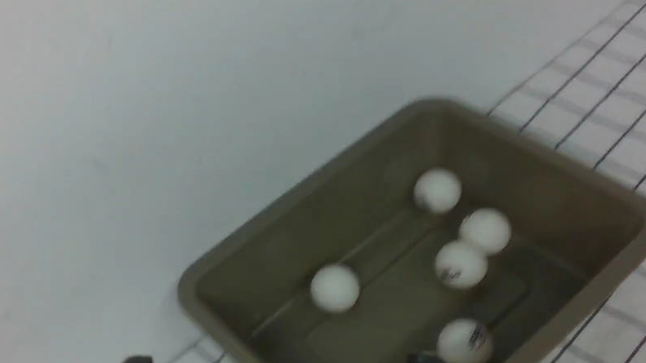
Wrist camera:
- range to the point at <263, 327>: 61.3 cm
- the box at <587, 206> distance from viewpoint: 58.9 cm
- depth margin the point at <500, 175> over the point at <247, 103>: 14.1 cm
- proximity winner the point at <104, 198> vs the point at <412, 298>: the point at <104, 198>
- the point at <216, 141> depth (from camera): 50.1 cm
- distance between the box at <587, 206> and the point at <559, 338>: 13.7 cm
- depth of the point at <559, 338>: 49.1 cm
